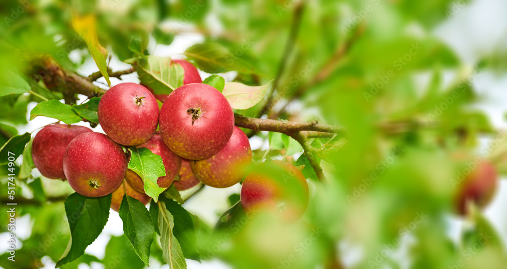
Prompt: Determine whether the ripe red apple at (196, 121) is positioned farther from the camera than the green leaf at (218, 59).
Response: no

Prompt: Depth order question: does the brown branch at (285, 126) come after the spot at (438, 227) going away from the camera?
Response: yes

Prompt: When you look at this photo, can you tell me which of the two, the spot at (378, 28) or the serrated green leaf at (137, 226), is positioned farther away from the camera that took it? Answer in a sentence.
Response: Of the spot at (378, 28) and the serrated green leaf at (137, 226), the one with the larger depth is the serrated green leaf at (137, 226).

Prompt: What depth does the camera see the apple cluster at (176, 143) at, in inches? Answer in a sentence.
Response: The range from the camera to the apple cluster at (176, 143) is 16.8 inches.

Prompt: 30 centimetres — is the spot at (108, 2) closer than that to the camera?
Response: no

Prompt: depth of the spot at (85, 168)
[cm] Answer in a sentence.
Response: Measured from the camera, the spot at (85, 168) is 41.6 centimetres away.

